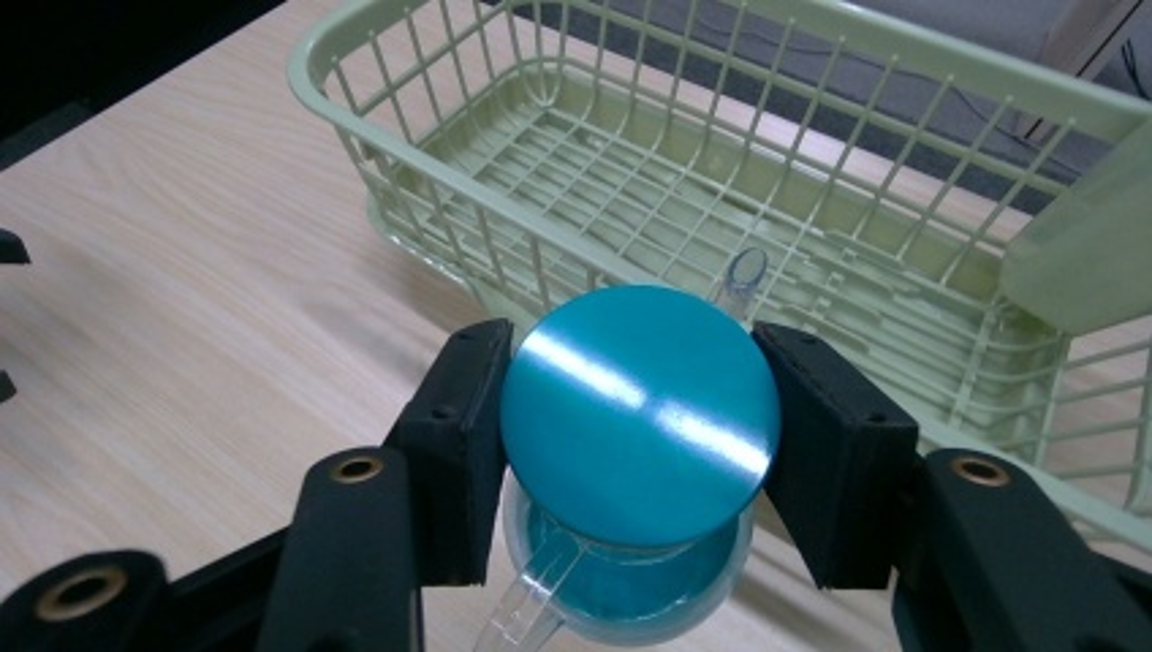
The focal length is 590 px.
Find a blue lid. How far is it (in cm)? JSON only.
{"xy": [637, 403], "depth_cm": 7.9}
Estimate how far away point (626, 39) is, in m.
1.606
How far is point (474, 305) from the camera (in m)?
0.389
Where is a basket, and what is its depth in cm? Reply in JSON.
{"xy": [593, 142], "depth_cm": 43.5}
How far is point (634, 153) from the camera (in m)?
0.428
